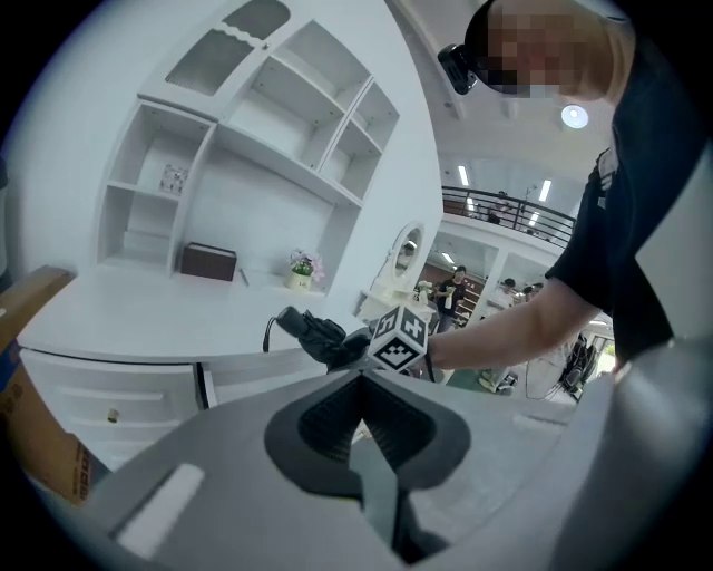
farther from lens, the spot at pixel x=231, y=332 or the spot at pixel x=277, y=302 = The spot at pixel x=277, y=302.
camera-to-spot at pixel x=343, y=184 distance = 896 mm.
the spot at pixel x=351, y=280 z distance from camera = 1340 mm.
closest to lens, the spot at pixel x=369, y=236 or the spot at pixel x=508, y=247 = The spot at pixel x=369, y=236.
range the spot at pixel x=231, y=332 to the spot at pixel x=343, y=184 = 928 mm.
distance from camera to the spot at pixel x=347, y=348 = 337 mm.
the spot at pixel x=369, y=236–the spot at pixel x=508, y=247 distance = 3371 mm.
